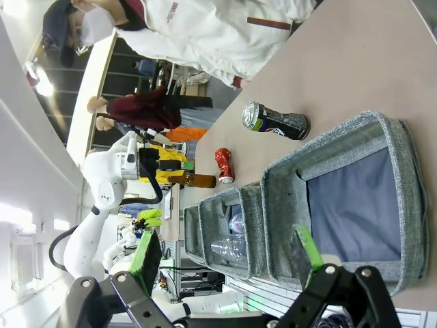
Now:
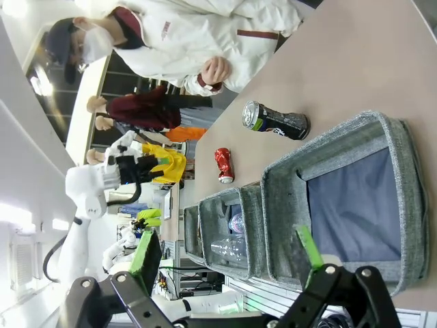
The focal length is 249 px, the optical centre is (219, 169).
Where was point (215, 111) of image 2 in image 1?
[215, 112]
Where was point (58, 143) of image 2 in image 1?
[59, 143]
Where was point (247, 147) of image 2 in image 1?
[247, 147]
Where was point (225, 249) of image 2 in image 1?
[225, 249]
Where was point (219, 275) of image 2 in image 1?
[219, 275]
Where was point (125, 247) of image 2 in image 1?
[125, 247]
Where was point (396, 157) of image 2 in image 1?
[395, 157]
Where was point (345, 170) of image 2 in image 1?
[344, 170]
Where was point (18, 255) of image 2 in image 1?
[18, 255]
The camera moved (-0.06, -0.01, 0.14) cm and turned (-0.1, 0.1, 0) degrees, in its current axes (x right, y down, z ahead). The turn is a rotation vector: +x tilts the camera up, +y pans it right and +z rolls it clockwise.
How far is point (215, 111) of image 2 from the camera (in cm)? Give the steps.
In image 1: (215, 112)
Lens distortion: small
With the camera's turn undone = (215, 112) rotated by (0.1, -0.1, 0) degrees = (215, 112)
Parallax in y = 112 - 111 = 1 px, too small to triangulate
Depth by eye ~ 244.6 cm
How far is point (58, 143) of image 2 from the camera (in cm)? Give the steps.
In image 1: (59, 143)
Lens distortion: too large to triangulate
Depth by eye ~ 360.3 cm
